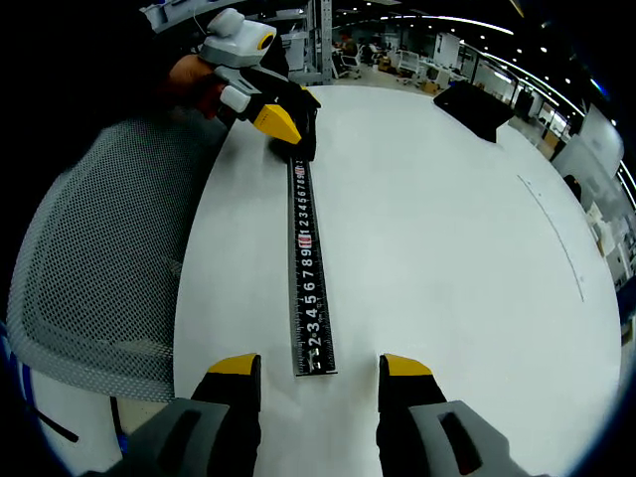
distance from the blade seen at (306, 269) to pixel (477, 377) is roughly 0.174 m
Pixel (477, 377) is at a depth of 0.115 m.
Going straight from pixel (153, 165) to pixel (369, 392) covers 0.325 m.
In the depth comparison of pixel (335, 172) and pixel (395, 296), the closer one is pixel (395, 296).
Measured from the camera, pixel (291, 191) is 0.212 m away.
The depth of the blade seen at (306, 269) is 0.160 m.
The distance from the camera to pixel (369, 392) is 0.119 m.
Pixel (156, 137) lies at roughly 0.193 m from the camera.
